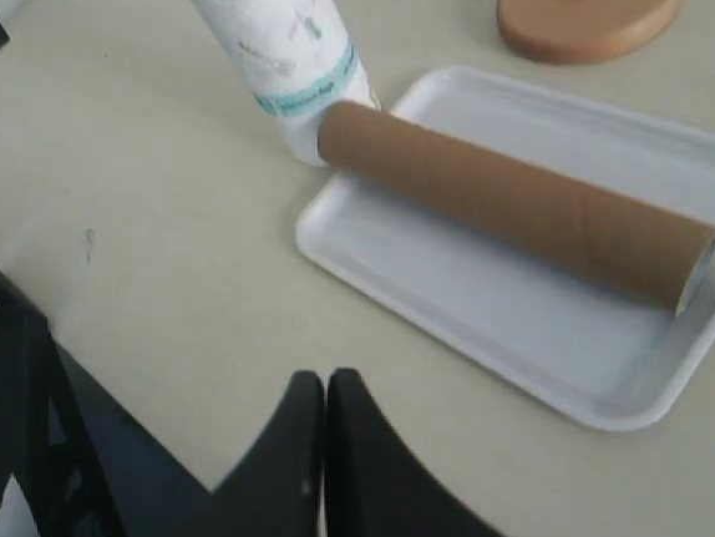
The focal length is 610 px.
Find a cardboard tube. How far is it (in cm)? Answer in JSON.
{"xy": [625, 244], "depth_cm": 31.5}
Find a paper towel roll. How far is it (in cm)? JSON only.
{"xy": [277, 26], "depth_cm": 38.6}
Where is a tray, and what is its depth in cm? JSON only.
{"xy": [601, 356], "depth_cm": 33.9}
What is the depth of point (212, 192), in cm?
52.6
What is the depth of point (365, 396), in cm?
10.4
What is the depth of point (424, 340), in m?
0.38
